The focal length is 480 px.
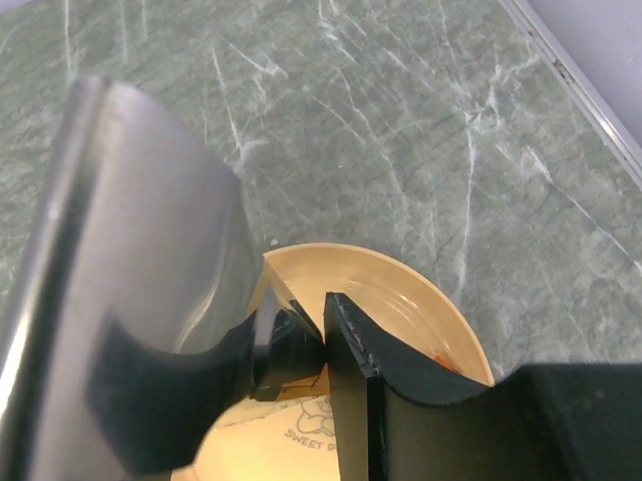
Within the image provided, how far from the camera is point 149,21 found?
1.232 feet

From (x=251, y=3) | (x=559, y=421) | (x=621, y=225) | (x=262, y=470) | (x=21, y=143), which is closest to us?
(x=559, y=421)

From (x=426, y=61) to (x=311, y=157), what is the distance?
0.129 metres

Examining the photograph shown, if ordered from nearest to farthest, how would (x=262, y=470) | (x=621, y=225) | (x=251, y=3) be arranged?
(x=262, y=470) → (x=621, y=225) → (x=251, y=3)

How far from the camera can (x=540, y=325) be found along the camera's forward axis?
1.099 ft

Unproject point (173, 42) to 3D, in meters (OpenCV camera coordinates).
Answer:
(-0.117, -0.157, 0.372)

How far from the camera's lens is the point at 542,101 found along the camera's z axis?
1.287 feet

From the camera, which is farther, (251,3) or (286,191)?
(251,3)

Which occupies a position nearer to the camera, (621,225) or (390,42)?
(621,225)

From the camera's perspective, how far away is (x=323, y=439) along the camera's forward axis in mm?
291

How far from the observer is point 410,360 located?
0.091 metres

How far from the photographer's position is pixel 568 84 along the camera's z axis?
0.402m

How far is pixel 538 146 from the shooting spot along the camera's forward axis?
379 mm

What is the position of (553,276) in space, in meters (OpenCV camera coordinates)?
(0.160, 0.025, 0.347)

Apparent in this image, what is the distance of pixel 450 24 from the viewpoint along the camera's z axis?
40.7 centimetres

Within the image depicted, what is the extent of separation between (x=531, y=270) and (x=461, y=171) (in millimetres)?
86

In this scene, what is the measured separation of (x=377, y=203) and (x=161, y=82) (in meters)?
0.189

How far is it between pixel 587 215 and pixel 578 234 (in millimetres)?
17

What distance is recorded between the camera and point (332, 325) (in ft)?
0.401

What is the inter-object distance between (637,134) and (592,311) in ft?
0.569

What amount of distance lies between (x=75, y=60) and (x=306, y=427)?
0.319m

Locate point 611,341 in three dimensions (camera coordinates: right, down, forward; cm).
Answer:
(19.3, 6.8, 33.7)

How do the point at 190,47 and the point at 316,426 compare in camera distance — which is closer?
the point at 316,426
